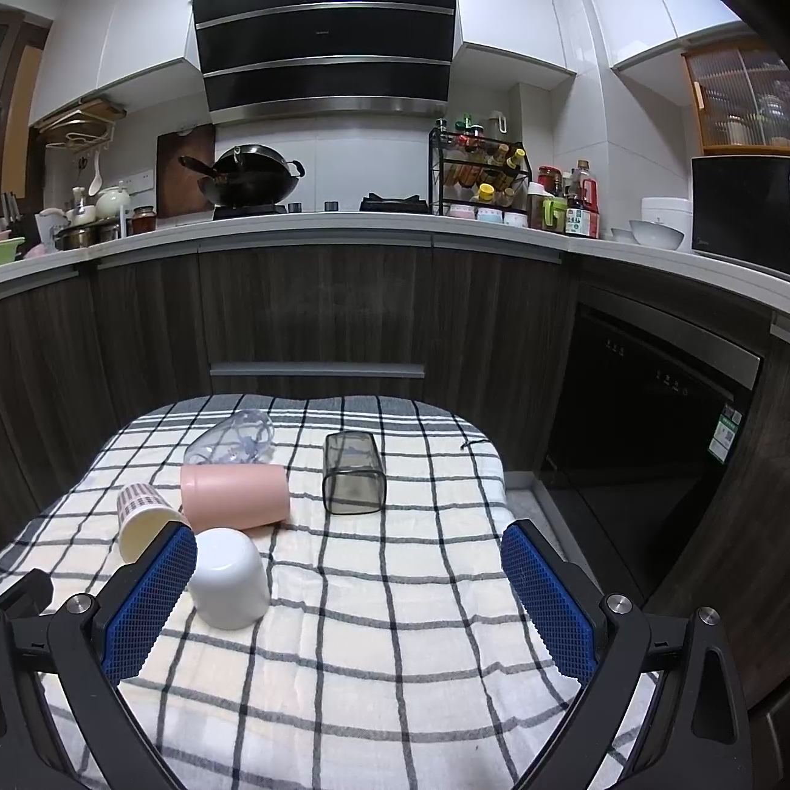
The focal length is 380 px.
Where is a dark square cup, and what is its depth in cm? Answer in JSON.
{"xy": [352, 473], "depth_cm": 37.9}
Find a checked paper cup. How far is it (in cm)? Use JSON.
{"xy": [142, 519], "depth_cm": 28.0}
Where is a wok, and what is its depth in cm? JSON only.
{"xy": [251, 176], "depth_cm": 88.9}
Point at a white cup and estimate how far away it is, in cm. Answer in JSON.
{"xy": [229, 577], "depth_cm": 24.0}
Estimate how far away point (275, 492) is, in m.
0.354
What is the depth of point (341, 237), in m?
0.817
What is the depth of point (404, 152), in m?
1.145
